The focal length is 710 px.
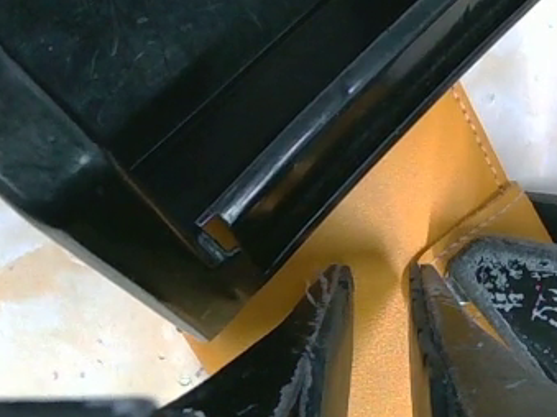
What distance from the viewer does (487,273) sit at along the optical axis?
0.482 feet

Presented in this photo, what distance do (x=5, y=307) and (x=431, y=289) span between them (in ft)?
0.27

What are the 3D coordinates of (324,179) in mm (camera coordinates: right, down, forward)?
(8, -5, 124)

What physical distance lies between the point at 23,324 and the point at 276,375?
7.5 cm

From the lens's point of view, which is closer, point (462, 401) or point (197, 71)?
point (462, 401)

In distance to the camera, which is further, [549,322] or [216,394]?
[549,322]

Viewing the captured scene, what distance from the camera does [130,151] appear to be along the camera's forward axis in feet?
0.48

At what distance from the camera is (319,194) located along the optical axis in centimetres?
12.4

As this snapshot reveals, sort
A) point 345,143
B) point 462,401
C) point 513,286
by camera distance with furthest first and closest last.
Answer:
point 513,286 → point 345,143 → point 462,401

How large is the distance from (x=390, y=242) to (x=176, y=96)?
0.179 ft

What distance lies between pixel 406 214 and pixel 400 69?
1.70 inches

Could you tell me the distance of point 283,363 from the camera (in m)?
0.09

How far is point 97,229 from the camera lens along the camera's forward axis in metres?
0.08

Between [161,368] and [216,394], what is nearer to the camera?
[216,394]

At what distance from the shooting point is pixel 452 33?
0.12m

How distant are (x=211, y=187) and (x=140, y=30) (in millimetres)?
45

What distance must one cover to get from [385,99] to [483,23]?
1.11 inches

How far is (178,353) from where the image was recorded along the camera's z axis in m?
0.16

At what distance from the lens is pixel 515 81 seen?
6.98 inches

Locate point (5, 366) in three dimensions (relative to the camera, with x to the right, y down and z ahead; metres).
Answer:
(-0.052, 0.030, 0.145)

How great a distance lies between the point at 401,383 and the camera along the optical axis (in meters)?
0.16

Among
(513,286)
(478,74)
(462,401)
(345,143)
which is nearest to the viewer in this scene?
(462,401)

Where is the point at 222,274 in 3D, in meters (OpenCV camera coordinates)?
(-0.008, 0.010, 0.108)
